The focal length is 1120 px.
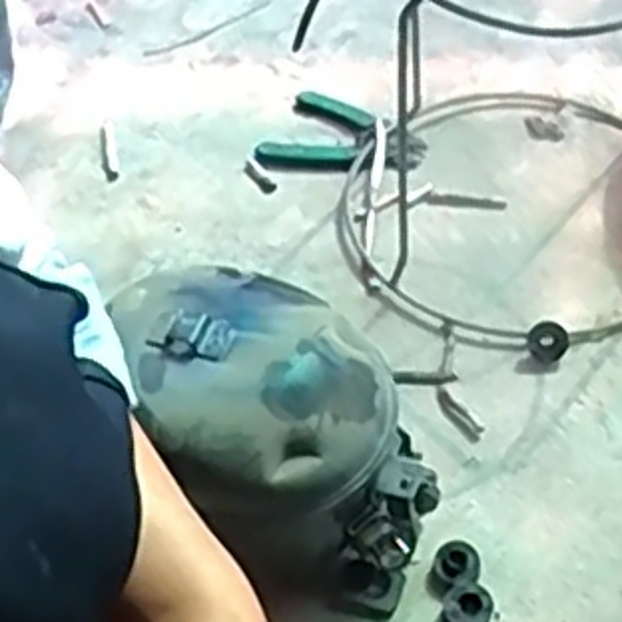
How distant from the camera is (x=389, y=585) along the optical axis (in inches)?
25.73

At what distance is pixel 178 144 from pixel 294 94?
4.69 inches

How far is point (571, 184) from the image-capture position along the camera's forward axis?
889 mm

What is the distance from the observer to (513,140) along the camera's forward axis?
924 millimetres

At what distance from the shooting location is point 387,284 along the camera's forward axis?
81.0cm

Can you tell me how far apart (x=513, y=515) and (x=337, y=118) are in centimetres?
40.4

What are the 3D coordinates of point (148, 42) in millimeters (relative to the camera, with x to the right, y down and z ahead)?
(-143, -238, 1031)

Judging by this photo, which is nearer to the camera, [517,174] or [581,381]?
[581,381]

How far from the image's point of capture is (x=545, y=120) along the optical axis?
93.1 centimetres

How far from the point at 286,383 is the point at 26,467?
0.304 m

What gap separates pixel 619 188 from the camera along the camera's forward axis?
34.31 inches

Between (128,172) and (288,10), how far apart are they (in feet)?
0.835

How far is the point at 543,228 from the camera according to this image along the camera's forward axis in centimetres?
85.6

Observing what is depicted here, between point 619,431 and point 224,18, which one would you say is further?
point 224,18

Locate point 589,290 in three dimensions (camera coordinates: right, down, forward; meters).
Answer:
(0.202, -0.016, 0.804)

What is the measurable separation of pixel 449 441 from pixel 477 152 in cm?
29.2

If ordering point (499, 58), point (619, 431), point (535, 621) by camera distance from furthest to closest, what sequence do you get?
point (499, 58), point (619, 431), point (535, 621)

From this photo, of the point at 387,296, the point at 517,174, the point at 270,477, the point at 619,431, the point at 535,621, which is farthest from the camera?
the point at 517,174

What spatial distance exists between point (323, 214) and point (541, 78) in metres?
0.247

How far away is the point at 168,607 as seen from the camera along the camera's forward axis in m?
0.402

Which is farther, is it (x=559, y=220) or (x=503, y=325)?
(x=559, y=220)

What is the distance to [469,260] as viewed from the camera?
2.726 feet

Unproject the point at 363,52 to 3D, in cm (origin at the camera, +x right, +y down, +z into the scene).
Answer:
(4.8, -23.0, 101.5)
